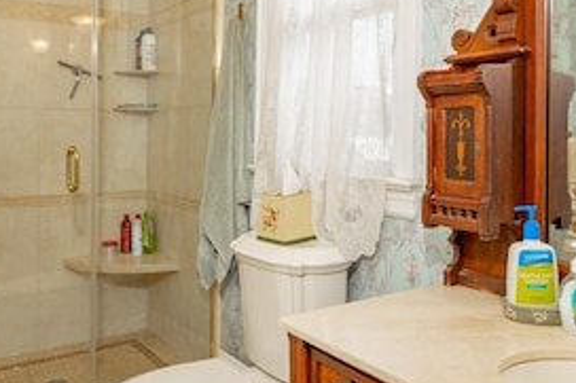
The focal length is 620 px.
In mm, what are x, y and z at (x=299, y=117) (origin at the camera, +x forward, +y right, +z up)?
(2220, 45, 275)

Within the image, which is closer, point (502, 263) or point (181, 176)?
point (502, 263)

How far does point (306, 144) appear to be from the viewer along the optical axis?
2184 mm

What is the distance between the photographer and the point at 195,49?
292cm

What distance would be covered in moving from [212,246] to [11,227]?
1.17 meters

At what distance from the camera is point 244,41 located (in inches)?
104

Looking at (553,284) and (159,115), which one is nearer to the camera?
(553,284)

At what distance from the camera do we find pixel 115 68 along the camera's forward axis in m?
3.06

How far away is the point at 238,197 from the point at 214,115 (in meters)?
0.39

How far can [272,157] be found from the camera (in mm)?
2334

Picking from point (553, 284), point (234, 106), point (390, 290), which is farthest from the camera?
point (234, 106)

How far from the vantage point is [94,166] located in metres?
3.11

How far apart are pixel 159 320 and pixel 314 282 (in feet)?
4.71

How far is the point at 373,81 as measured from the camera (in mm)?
1892

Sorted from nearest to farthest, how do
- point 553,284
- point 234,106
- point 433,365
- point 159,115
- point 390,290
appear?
point 433,365
point 553,284
point 390,290
point 234,106
point 159,115

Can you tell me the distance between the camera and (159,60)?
3091mm

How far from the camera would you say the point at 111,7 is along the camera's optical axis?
9.89ft

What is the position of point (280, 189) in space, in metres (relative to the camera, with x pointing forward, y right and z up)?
(2.26, -0.02, 0.02)

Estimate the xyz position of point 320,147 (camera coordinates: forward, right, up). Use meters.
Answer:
(2.09, 0.11, 0.16)

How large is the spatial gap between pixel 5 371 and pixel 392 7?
2499 millimetres

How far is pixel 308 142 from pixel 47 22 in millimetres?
1690

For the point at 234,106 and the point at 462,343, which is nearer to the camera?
the point at 462,343

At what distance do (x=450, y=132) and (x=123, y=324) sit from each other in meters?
2.24
